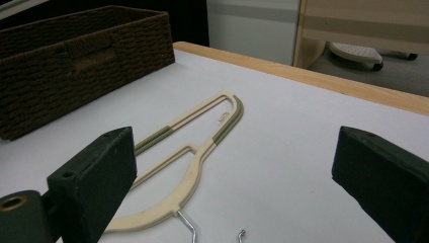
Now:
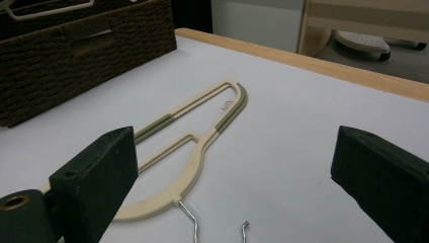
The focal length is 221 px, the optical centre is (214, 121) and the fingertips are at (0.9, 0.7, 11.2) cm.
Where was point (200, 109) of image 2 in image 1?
[198, 121]
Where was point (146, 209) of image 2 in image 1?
[145, 219]
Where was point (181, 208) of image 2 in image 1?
[180, 217]
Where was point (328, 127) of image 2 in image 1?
[322, 135]
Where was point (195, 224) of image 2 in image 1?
[193, 233]
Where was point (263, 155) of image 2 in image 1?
[260, 164]
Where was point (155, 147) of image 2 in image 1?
[154, 158]
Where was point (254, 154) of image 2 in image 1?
[251, 164]
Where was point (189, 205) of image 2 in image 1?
[188, 214]
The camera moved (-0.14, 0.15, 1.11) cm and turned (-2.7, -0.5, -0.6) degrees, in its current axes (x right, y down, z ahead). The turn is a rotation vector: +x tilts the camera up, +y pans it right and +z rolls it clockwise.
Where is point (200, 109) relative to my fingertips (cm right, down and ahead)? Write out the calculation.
In image 1: (198, 121)
Lens distortion: small
With the camera's turn undone = (198, 121) rotated by (2.7, 0.5, 0.6) degrees = (200, 110)
Shift in y = 110 - 109 = 1 px, too small to triangulate
Estimated depth: about 35.1 cm
Right of the camera: about -2.1 cm
Down from the camera: about -1.8 cm
From the fingertips = (right, down, depth) - fingertips = (-2.1, -1.8, 35.1) - (0.9, 0.7, 11.2) = (-3.0, -2.5, 23.9) cm
Is that point where the fingertips would close? no
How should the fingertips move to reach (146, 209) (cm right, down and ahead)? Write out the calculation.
In image 1: (145, 219)
Lens distortion: small
With the camera's turn undone = (145, 219) rotated by (2.7, 0.5, 0.6) degrees = (147, 206)
Shift in y = 206 - 209 = -3 px, too small to triangulate
Estimated depth: about 22.5 cm
Right of the camera = (x - centre x) * depth / focal length = (146 - 214) * 22.5 / 221 = -6.9 cm
Down from the camera = (y - centre y) * depth / focal length = (209 - 121) * 22.5 / 221 = 9.0 cm
From the fingertips = (right, down, depth) - fingertips = (-6.9, 9.0, 22.5) - (0.9, 0.7, 11.2) = (-7.8, 8.3, 11.3) cm
Is that point where the fingertips would close? no
